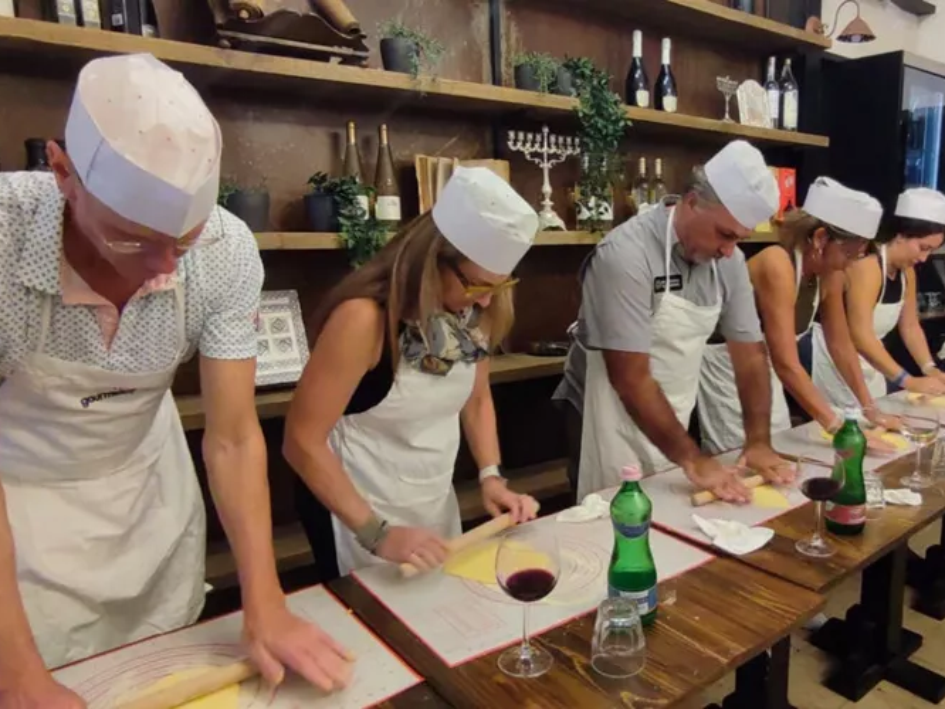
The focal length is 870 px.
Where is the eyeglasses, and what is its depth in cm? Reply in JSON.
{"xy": [162, 241], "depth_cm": 111.7}
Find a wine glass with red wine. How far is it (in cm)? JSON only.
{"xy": [527, 587], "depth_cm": 126.3}
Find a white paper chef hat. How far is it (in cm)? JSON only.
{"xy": [145, 142], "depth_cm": 109.8}
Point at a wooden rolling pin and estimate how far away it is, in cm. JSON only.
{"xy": [466, 540], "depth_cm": 155.5}
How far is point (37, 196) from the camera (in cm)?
122.3
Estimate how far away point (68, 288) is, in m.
1.256
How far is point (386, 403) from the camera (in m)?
1.730
